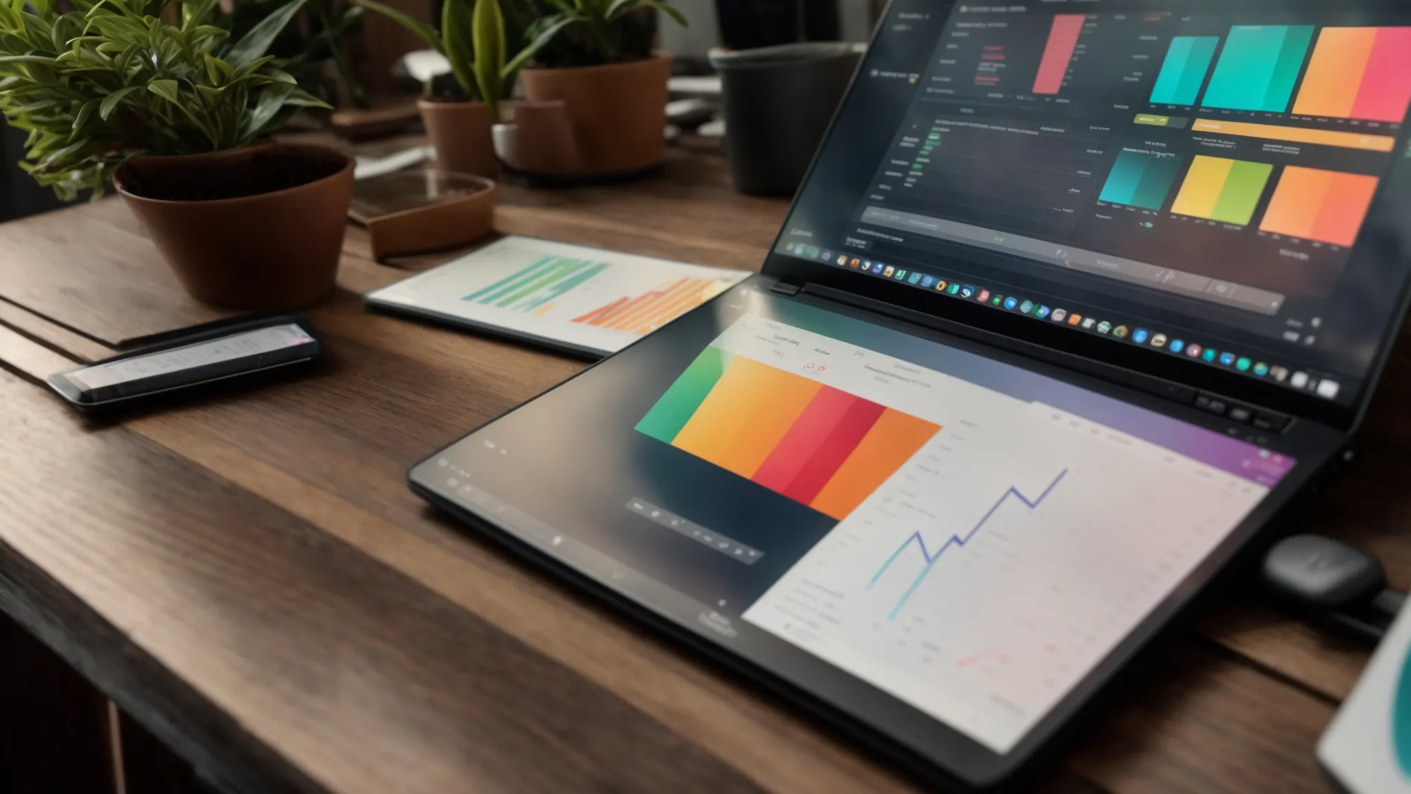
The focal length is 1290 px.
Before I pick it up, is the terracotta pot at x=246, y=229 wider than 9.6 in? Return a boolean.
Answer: false
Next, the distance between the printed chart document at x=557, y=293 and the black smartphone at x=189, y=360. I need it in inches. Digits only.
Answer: 7.3
